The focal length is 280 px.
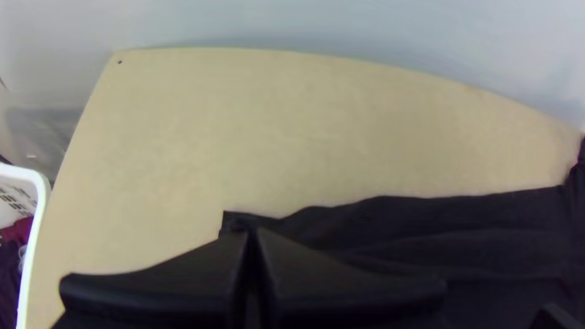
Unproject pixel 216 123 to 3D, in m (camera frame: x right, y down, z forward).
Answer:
(-0.087, -0.048, 0.310)

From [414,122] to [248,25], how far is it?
26.1 centimetres

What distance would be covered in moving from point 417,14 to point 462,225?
28.7cm

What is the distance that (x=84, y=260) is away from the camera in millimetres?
221

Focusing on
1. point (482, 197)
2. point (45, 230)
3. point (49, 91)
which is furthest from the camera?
point (49, 91)

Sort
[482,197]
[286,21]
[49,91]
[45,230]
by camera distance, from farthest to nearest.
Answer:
1. [49,91]
2. [286,21]
3. [482,197]
4. [45,230]

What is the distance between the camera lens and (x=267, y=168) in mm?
291

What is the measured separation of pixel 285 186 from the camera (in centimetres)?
28.4

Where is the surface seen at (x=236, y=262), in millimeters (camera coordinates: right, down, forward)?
(-14, 25, 66)

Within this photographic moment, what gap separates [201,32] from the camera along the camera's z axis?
0.357 meters

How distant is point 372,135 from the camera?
323 mm

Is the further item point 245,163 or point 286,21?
point 286,21

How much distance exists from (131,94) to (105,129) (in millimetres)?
62

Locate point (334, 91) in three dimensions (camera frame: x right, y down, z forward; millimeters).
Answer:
(56, -94, 348)

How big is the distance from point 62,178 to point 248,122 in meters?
0.248

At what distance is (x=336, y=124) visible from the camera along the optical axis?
32.5 centimetres

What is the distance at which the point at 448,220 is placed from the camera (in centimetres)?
28.1

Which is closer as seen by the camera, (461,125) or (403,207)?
(403,207)

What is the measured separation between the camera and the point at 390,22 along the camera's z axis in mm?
346

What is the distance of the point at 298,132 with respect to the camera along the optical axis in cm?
31.5

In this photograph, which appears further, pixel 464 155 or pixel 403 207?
pixel 464 155

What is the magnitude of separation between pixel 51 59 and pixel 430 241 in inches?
26.07

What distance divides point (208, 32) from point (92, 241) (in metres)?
0.319
